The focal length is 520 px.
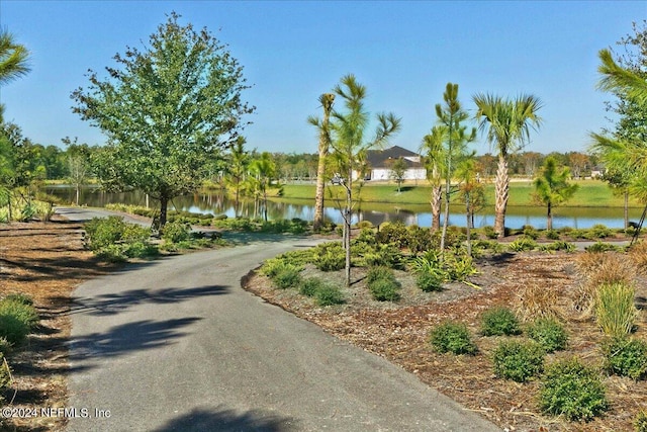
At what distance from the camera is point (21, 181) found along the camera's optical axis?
28688mm

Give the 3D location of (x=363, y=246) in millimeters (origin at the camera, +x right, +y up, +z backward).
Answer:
(1341, -1019, -17516)

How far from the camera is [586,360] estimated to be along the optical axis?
24.6 ft

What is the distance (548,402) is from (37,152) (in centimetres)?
3628

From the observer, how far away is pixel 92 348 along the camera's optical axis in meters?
8.40

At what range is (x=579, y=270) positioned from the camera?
1364 centimetres

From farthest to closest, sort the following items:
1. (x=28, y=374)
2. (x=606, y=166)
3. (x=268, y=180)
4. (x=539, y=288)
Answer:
(x=268, y=180) → (x=539, y=288) → (x=606, y=166) → (x=28, y=374)

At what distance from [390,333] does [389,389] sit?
8.81 ft

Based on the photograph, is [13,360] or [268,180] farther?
[268,180]

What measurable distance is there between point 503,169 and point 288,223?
12398mm

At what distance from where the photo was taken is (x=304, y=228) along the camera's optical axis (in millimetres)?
29969

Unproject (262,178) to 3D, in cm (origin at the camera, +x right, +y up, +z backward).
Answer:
(-494, 302, -4216)

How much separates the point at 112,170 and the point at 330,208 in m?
49.8

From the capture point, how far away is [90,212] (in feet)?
139

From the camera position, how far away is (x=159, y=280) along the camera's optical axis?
47.6 feet

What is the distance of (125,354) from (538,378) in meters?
6.04

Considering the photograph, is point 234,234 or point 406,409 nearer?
point 406,409

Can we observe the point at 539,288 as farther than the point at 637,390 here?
Yes

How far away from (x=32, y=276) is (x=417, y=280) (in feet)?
33.6

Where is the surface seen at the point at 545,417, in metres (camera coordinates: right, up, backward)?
(2.50, -2.27, -5.88)

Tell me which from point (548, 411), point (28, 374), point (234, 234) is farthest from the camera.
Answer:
point (234, 234)

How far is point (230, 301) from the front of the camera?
39.4 feet

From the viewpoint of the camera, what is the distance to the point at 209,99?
22719 mm
